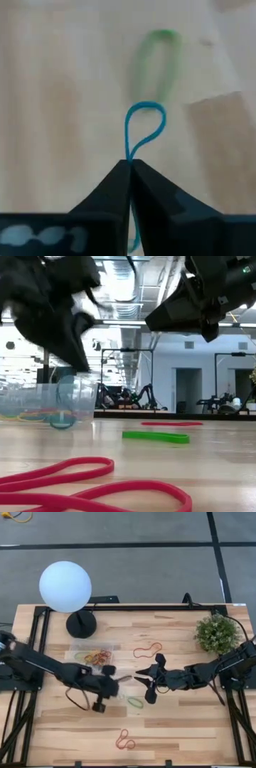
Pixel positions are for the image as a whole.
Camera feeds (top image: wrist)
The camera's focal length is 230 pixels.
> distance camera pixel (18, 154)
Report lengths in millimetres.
188
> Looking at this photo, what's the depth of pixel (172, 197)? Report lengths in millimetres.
70
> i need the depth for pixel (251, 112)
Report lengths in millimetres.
181
